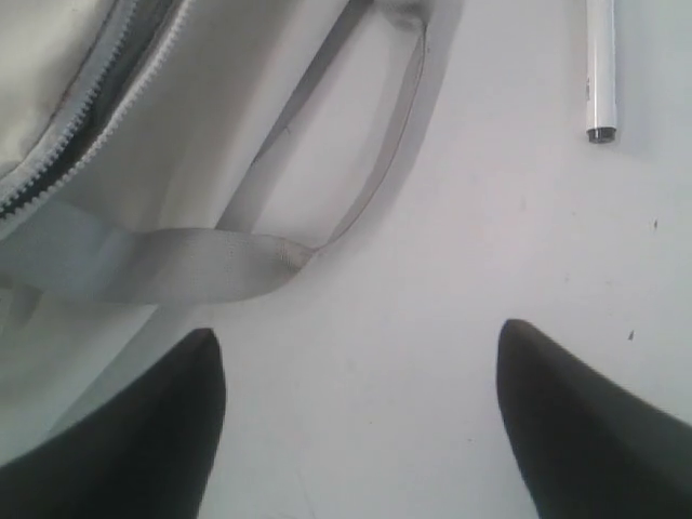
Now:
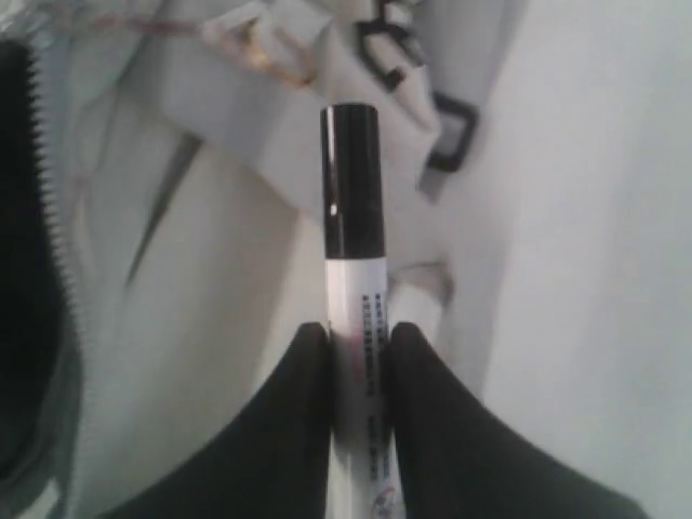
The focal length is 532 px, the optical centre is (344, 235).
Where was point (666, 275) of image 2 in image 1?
[568, 28]
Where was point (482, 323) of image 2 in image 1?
[437, 65]
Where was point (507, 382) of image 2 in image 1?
[453, 108]
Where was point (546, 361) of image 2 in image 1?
[482, 91]
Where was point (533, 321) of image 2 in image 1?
[475, 62]
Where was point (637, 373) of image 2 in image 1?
[545, 97]
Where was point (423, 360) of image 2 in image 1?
on the gripper
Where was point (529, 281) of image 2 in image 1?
[473, 33]
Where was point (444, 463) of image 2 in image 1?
on the gripper
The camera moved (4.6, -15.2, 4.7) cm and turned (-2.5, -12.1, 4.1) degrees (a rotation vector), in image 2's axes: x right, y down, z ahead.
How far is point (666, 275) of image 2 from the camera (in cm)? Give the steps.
Match in image 1: (568, 28)
Lens distortion: small
Corrected for the turn = (568, 28) rotated by (2.5, 12.1, -4.1) degrees = (703, -49)
Parallax in y = -49 - 275 = -324 px
Pixels from centre = -49 - 235 = -284 px
Depth = (focal length · move down - pixels from centre · move ahead) / parallax = (532 · (-15.2) - (-284) · 4.7) / (-324) = (-8086.4 - (-1334.8)) / (-324) = -6751.6 / (-324) = 20.8 cm
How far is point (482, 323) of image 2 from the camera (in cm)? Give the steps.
Match in image 1: (437, 65)
Lens distortion: small
Corrected for the turn = (437, 65) rotated by (2.5, 12.1, -4.1) degrees = (547, 17)
Parallax in y = 17 - 323 = -306 px
Pixels from centre = 17 - 235 = -218 px
Depth = (focal length · move down - pixels from centre · move ahead) / parallax = (532 · (-15.2) - (-218) · 4.7) / (-306) = (-8086.4 - (-1024.6)) / (-306) = -7061.8 / (-306) = 23.1 cm
